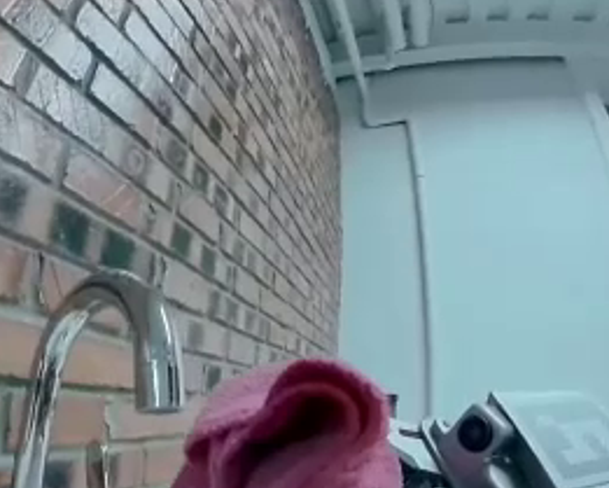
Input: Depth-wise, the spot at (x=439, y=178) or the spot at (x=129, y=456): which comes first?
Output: the spot at (x=129, y=456)
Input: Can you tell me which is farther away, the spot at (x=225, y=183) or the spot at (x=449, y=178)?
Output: the spot at (x=449, y=178)
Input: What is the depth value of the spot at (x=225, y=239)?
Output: approximately 0.626 metres
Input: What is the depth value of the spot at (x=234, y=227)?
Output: approximately 0.665 metres
